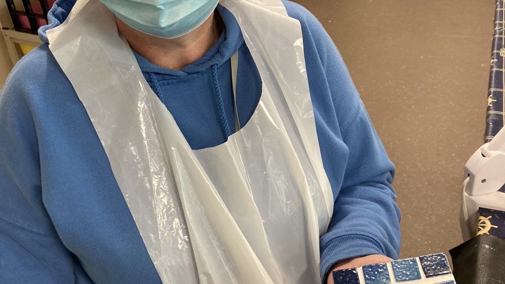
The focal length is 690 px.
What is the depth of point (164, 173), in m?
0.599
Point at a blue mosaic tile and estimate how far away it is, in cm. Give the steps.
Location: (406, 269)
Opposite edges: (391, 265), (420, 273)
Apparent size = √((420 - 391)² + (273 - 265)²) = 30 px
Real size ≈ 2.3 cm
Depth = focal length · real size / apparent size = 690 · 2.3 / 30 = 52.9 cm
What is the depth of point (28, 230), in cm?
59.1
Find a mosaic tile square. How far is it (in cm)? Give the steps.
Location: (435, 265)
Opposite edges: (420, 263), (450, 267)
Apparent size = √((450 - 420)² + (267 - 263)²) = 30 px
Real size ≈ 2.3 cm
Depth = focal length · real size / apparent size = 690 · 2.3 / 30 = 52.9 cm
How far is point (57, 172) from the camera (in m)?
0.575
